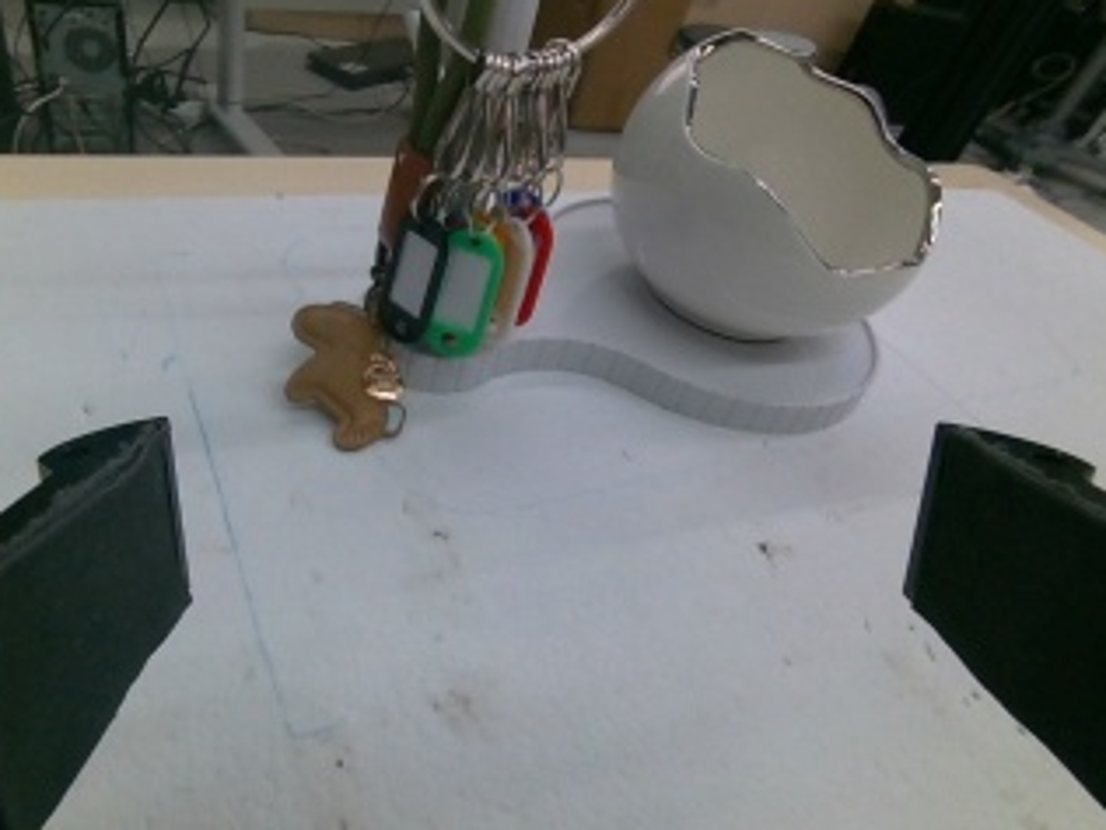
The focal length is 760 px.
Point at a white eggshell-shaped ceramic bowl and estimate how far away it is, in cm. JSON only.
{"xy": [810, 257], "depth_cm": 27.3}
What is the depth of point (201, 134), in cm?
171.3
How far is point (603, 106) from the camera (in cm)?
222.1
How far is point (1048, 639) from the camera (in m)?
0.07
